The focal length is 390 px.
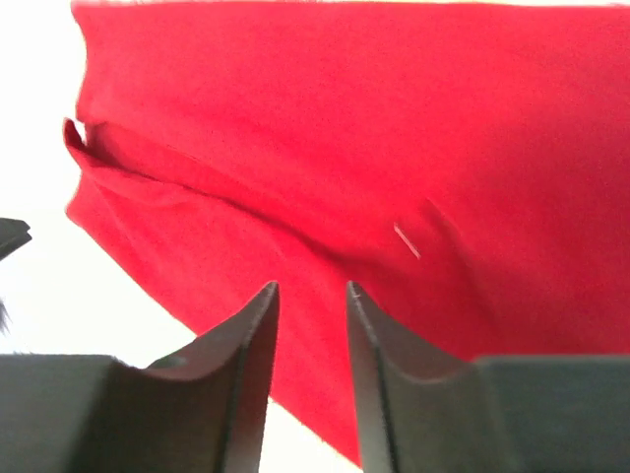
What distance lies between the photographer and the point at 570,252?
5.86 inches

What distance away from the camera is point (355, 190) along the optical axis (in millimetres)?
209

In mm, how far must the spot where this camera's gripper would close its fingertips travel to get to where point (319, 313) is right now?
82

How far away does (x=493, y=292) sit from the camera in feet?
0.548

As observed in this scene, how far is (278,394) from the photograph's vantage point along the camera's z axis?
0.253 meters

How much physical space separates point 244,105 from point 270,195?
6.5 cm

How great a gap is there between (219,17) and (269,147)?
0.110 meters

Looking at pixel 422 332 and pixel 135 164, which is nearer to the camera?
pixel 422 332

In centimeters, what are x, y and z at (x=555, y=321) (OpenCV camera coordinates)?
(9.7, 3.3, 15.4)

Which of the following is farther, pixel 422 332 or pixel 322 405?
pixel 322 405

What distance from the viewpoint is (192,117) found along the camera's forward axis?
29.2 cm

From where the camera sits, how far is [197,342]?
8.8cm

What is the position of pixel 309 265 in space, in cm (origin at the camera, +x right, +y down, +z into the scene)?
(-0.3, 1.5, 23.2)

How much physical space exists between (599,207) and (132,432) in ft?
0.546

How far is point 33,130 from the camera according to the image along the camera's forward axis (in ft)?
1.762

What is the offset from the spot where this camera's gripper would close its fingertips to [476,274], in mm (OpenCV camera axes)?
(73, -4, 21)

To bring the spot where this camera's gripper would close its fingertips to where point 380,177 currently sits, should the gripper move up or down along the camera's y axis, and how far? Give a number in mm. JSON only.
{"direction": "up", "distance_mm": 52}

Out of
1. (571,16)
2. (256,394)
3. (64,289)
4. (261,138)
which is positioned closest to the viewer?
(256,394)

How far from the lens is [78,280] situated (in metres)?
0.474

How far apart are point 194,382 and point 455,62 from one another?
0.596ft

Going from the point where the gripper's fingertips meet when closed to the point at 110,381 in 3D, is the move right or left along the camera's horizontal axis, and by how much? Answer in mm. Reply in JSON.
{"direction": "left", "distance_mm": 16}

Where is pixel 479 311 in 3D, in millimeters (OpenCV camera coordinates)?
(73, 32, 171)

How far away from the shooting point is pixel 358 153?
0.208 m

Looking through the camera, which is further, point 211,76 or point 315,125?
point 211,76

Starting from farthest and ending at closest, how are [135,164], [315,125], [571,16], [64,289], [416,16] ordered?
[64,289] > [135,164] > [315,125] > [416,16] > [571,16]

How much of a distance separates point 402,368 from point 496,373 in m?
0.038

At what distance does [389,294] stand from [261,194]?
0.354 feet
